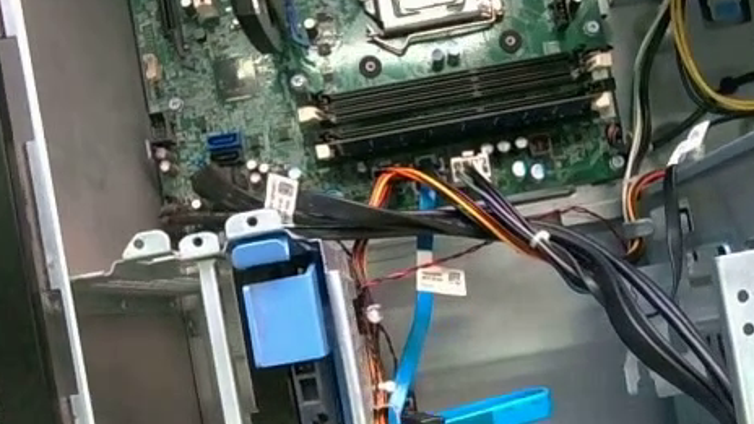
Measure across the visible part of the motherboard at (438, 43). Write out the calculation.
True size: about 24.5 cm
Endpoints: (140, 55), (608, 37)
Size in pixels = sqrt((608 - 140)^2 + (55 - 37)^2) = 468 px
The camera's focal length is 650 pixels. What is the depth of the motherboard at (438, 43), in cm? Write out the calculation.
Distance = focal length * true size / size in pixels = 650 * 24.5 / 468 = 34.0 cm
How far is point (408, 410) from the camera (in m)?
0.29
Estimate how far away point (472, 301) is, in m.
0.35
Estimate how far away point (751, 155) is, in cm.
22.1
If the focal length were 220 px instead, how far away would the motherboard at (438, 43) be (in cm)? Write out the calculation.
Distance = focal length * true size / size in pixels = 220 * 24.5 / 468 = 11.5 cm
